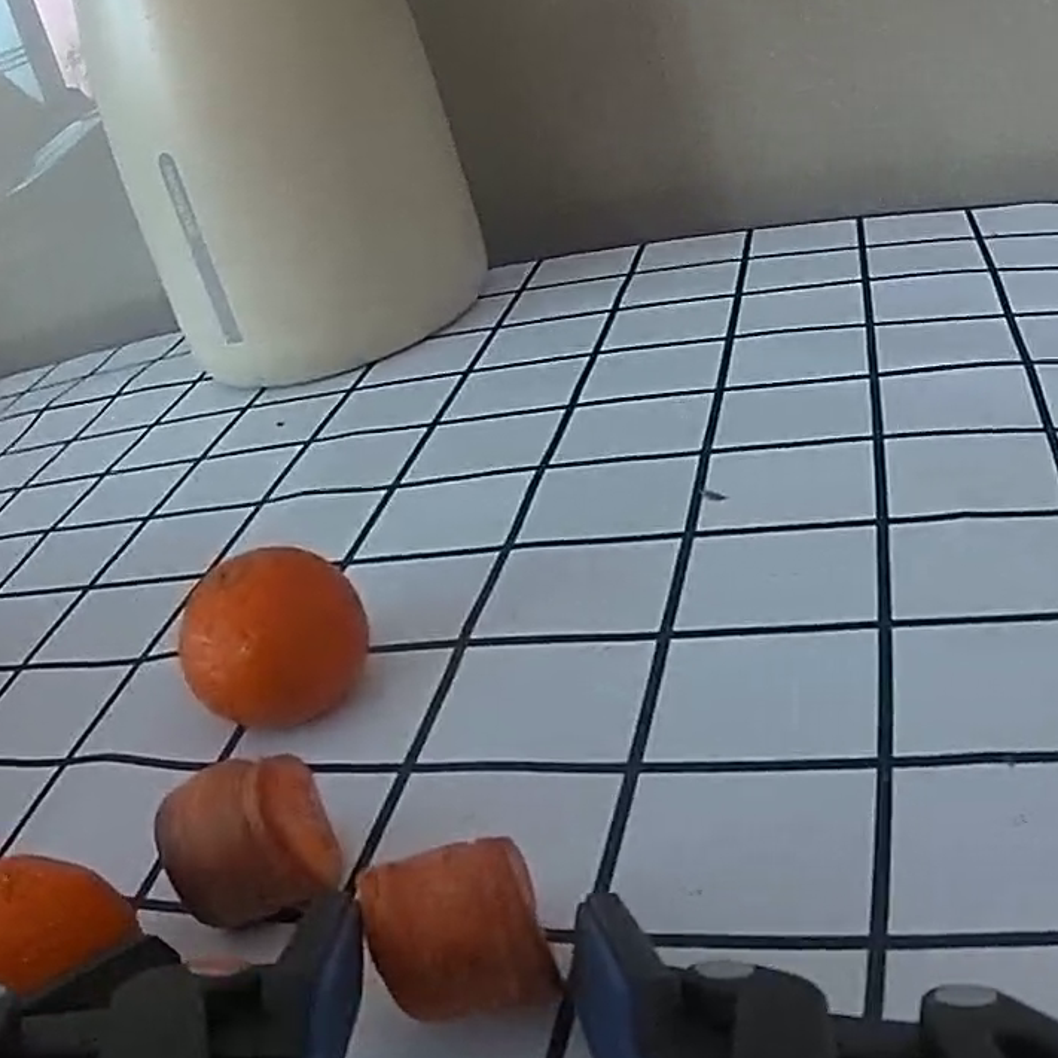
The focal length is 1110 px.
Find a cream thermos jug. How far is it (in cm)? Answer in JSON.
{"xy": [256, 67], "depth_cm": 35.1}
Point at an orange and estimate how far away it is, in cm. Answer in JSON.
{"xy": [273, 639], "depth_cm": 23.1}
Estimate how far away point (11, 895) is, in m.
0.175
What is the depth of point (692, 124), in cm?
44.0
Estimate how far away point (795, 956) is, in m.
0.164
